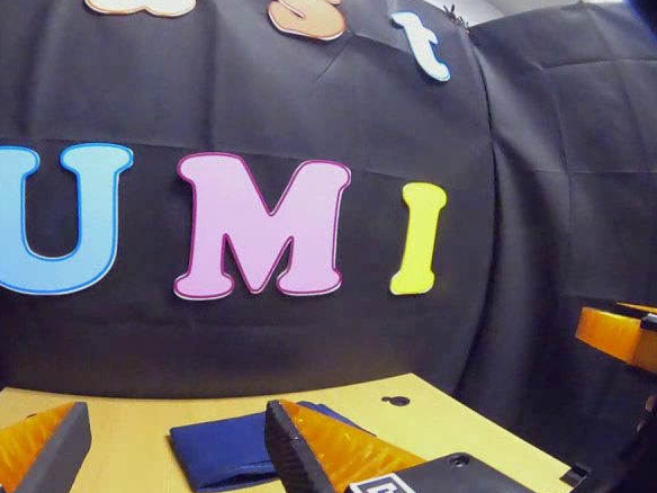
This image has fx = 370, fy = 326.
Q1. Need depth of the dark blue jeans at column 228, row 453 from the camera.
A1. 21.2 inches

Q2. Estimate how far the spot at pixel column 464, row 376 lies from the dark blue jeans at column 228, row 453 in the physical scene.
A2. 34.5 inches

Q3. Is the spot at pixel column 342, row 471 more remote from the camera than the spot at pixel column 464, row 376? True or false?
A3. false

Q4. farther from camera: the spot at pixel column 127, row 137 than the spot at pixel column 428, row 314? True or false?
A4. false

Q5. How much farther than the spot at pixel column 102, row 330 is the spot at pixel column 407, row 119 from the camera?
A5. 10.6 inches

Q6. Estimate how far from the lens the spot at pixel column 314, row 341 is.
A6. 32.6 inches

